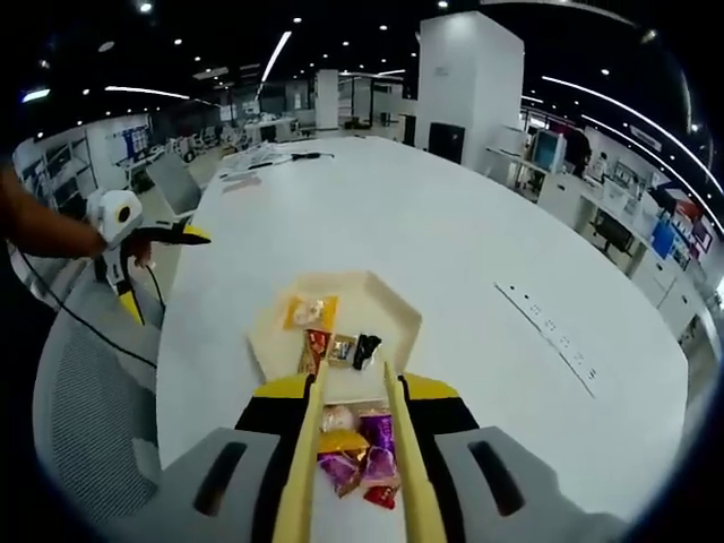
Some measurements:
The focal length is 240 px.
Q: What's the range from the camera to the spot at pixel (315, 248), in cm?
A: Roughly 46.6 centimeters.
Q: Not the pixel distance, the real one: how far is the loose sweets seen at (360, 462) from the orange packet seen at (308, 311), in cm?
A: Roughly 19.6 centimeters.
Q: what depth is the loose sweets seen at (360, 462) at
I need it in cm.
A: Roughly 17.6 centimeters.
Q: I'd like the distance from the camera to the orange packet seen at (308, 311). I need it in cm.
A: Roughly 30.6 centimeters.
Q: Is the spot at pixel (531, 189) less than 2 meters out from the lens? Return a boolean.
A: False
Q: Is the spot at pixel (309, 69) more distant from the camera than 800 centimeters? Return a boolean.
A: False
